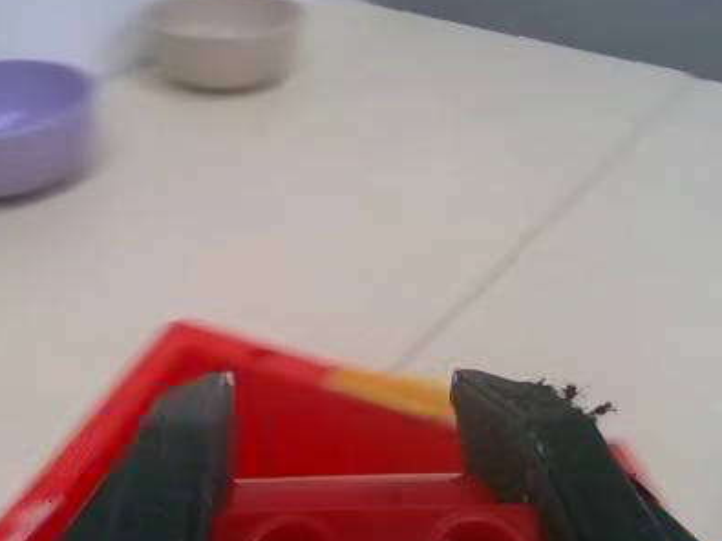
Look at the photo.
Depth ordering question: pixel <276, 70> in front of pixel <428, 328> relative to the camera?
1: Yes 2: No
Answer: 2
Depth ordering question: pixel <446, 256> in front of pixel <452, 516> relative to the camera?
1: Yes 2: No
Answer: 2
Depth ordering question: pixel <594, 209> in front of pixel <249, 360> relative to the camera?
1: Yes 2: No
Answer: 2
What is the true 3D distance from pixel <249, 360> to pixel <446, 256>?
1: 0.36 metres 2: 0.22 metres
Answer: 2
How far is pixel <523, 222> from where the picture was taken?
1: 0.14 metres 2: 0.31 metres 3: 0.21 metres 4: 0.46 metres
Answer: 4
